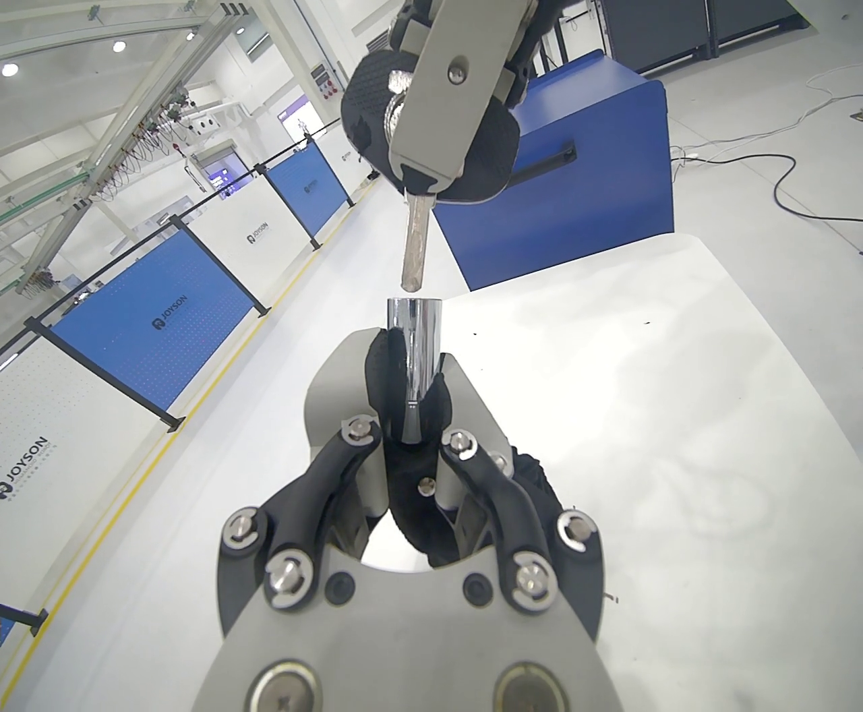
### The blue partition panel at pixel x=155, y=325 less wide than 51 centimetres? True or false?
false

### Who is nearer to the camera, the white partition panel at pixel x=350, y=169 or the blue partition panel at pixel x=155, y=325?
blue partition panel

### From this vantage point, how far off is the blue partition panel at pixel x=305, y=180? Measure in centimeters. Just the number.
450

